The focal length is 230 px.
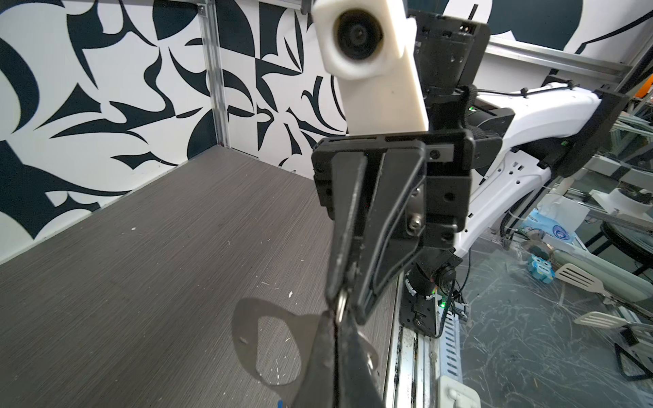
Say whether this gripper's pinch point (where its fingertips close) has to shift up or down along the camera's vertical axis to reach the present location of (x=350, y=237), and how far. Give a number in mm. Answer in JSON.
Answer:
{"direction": "up", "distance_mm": 33}

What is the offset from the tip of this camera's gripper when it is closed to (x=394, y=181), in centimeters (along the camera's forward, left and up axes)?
(1.8, -3.0, 5.7)

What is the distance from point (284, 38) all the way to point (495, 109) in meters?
0.605

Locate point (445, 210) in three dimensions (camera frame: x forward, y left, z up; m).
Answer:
(0.142, -0.068, -0.009)

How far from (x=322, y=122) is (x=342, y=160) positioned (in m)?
0.639

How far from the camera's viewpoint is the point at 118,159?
57.7 centimetres

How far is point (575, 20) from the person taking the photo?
18.00 inches

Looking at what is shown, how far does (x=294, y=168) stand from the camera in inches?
34.04

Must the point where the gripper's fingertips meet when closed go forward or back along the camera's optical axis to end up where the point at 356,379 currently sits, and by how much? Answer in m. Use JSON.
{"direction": "back", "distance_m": 0.034}

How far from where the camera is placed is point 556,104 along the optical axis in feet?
0.908

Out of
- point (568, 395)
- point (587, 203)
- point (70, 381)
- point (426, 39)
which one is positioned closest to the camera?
point (426, 39)

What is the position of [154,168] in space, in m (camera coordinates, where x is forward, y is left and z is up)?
(0.673, 0.535, 0.074)

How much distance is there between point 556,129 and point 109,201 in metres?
0.916

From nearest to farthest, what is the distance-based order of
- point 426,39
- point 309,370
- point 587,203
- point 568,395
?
point 309,370
point 426,39
point 568,395
point 587,203

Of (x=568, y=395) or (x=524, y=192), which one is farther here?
(x=568, y=395)

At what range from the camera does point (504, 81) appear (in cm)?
54.2

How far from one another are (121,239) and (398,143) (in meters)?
0.628

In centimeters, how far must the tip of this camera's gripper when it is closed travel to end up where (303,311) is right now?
38.8

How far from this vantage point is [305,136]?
78.5cm

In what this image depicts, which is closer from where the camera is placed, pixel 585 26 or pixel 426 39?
pixel 426 39

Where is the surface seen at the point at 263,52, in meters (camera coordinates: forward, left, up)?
(0.690, 0.218, 0.402)

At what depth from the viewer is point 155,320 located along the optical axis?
38.9 centimetres

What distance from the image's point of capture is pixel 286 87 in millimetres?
719

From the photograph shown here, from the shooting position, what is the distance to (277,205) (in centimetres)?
65.3

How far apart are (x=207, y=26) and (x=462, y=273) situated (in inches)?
38.19

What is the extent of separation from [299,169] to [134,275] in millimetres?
546

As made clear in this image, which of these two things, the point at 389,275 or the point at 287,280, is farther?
the point at 287,280
